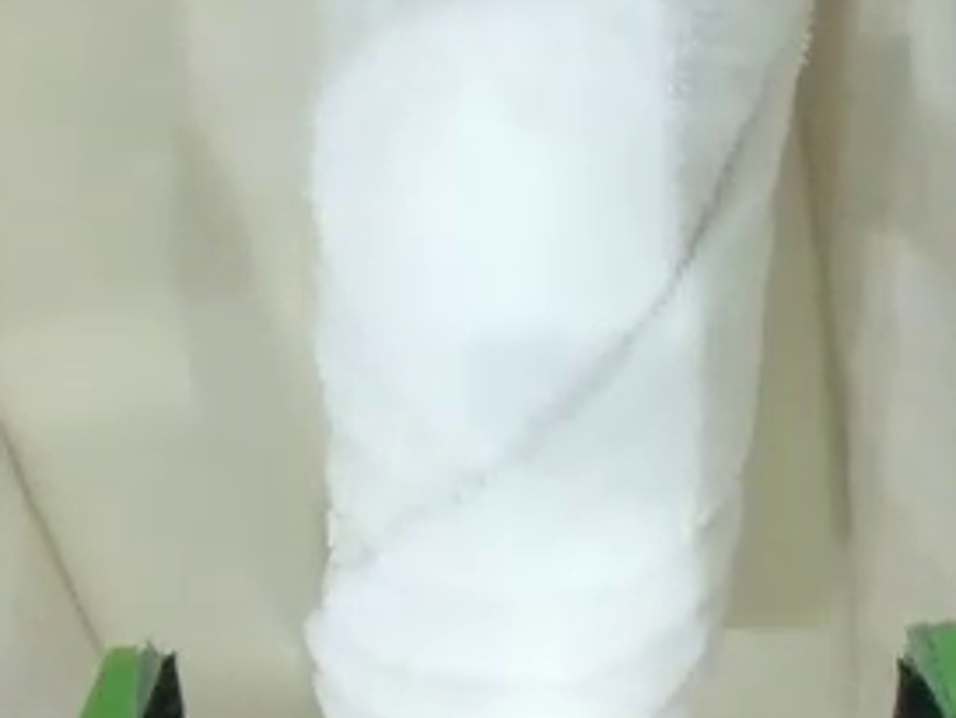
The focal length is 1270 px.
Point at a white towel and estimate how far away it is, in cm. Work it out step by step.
Position in the image: (544, 330)
Edges: (311, 279), (766, 300)
Span in the image = sqrt((766 - 311)^2 + (300 - 279)^2) = 455 px
Real span: about 7.3 cm
Distance = focal length * real span / span in the image = 1270 * 7.3 / 455 = 20.4 cm
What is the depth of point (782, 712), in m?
0.307
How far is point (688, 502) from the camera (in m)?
0.204
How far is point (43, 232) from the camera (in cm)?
26.7
